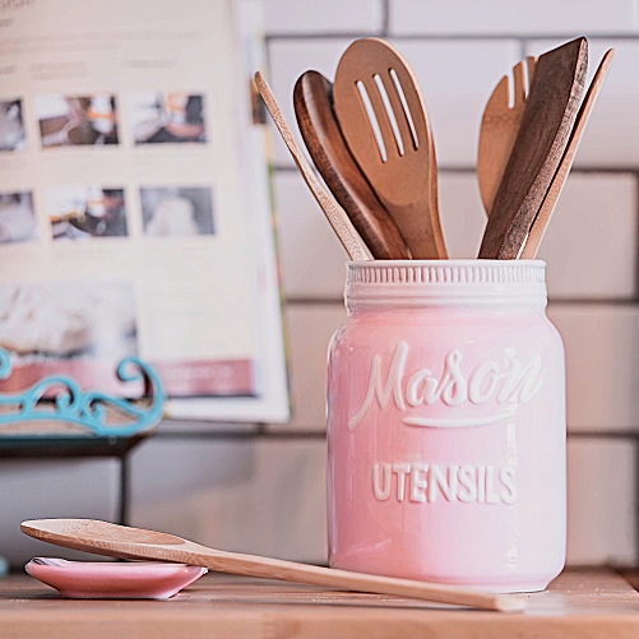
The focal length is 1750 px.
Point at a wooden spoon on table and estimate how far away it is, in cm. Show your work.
Position in the image: (242, 565)
Edge pixels: (21, 527), (522, 607)
Apparent size = sqrt((522 - 21)^2 + (607 - 527)^2) = 507 px
Real size ≈ 27.0 cm
Depth = focal length * real size / apparent size = 1750 * 27.0 / 507 = 93.2 cm
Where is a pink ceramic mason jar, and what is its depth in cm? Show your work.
Position in the image: (448, 426)
Edge pixels: (438, 260), (455, 582)
Apparent size = sqrt((455 - 438)^2 + (582 - 260)^2) = 322 px
Real size ≈ 17.6 cm
Depth = focal length * real size / apparent size = 1750 * 17.6 / 322 = 95.7 cm
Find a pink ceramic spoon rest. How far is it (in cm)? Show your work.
Position in the image: (114, 578)
Edge pixels: (24, 569), (204, 573)
Apparent size = sqrt((204 - 24)^2 + (573 - 569)^2) = 180 px
Real size ≈ 9.7 cm
Depth = focal length * real size / apparent size = 1750 * 9.7 / 180 = 94.3 cm
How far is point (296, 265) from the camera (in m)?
1.197
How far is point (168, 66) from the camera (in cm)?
118.8
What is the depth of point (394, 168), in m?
1.015
